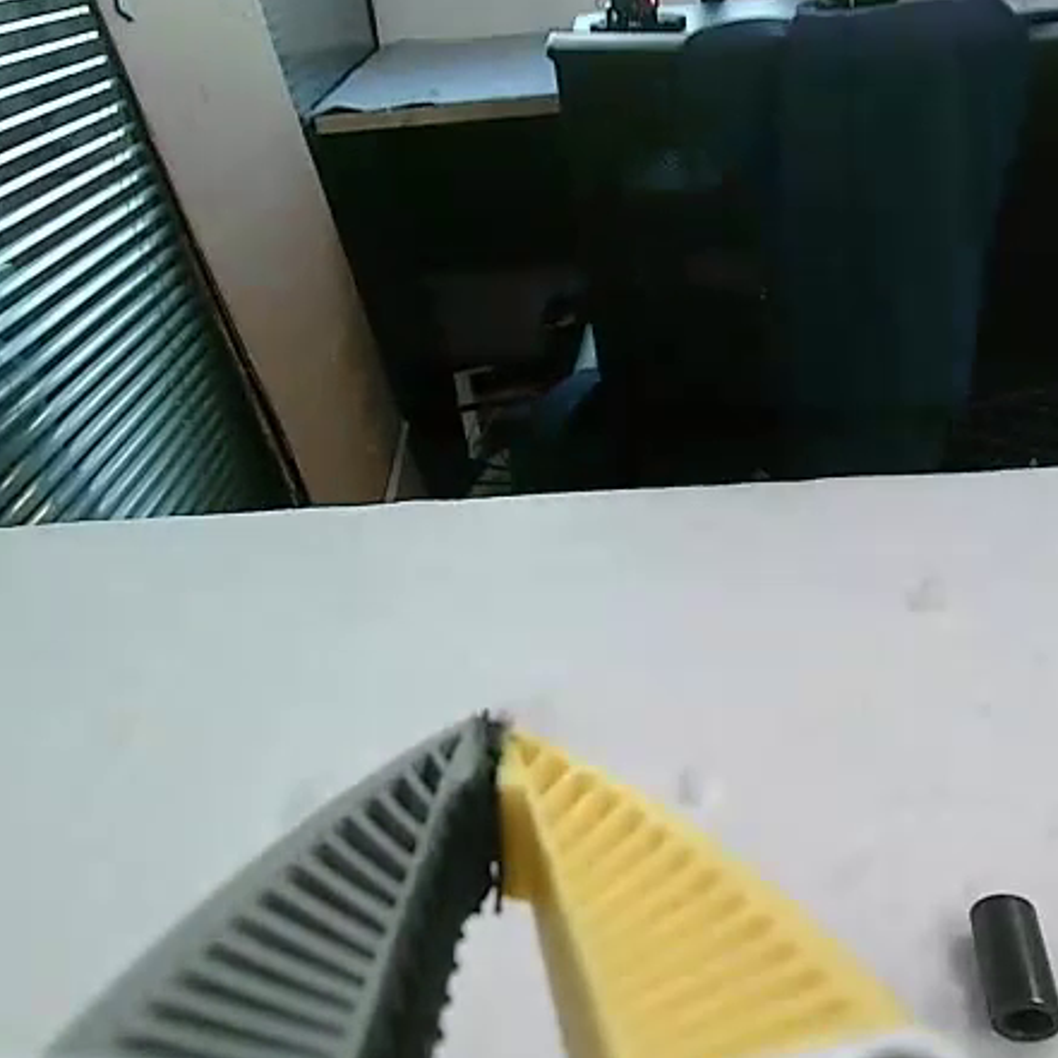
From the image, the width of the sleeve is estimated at 1.9 cm.
